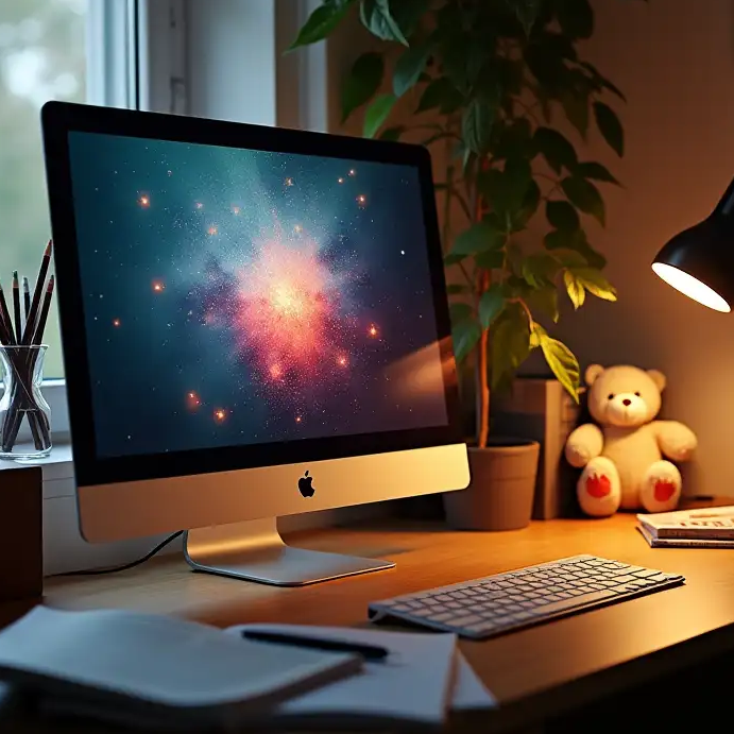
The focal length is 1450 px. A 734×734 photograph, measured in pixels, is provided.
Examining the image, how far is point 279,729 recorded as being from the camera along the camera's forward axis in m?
1.04

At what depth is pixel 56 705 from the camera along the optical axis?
1079 mm

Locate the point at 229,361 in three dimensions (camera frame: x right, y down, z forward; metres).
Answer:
(-0.15, -0.01, 1.61)

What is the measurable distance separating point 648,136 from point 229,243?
95 centimetres

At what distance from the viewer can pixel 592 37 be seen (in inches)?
93.7

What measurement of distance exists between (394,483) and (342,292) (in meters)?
0.24

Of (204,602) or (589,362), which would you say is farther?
(589,362)

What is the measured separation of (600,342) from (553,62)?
0.50 meters

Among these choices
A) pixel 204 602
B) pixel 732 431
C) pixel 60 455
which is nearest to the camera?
pixel 204 602

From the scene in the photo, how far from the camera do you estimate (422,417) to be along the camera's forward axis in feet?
5.93

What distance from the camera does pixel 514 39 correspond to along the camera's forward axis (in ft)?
7.62

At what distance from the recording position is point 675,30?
7.52 ft

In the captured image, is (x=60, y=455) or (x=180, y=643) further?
(x=60, y=455)

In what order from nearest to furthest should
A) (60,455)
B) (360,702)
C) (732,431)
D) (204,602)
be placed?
(360,702)
(204,602)
(60,455)
(732,431)

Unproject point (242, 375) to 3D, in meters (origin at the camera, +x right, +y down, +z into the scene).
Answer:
(-0.14, 0.01, 1.62)

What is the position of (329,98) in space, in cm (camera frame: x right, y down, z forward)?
(-6, -40, 215)

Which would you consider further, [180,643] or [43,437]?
[43,437]

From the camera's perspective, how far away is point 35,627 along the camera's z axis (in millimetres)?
1218

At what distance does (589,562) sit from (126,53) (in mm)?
1060

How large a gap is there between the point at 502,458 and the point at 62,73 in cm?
84

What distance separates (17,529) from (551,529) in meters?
0.79

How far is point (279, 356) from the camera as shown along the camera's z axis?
5.45 ft

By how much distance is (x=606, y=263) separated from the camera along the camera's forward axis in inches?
91.6
